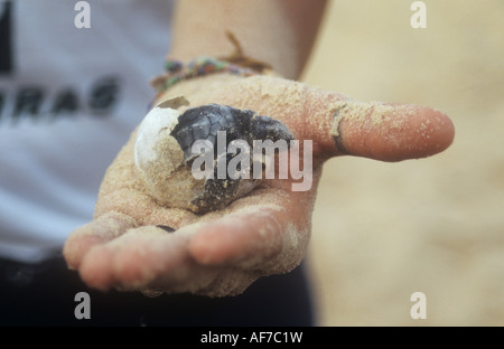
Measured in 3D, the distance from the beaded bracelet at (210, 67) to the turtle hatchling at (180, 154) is 8.3 cm.
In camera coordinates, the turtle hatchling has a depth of 28.1 cm.
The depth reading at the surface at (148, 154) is 28.4 cm.
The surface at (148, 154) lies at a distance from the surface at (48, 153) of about 11.9 cm.
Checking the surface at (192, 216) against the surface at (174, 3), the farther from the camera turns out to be the surface at (174, 3).
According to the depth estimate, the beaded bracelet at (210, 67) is 35.3 cm from the camera.
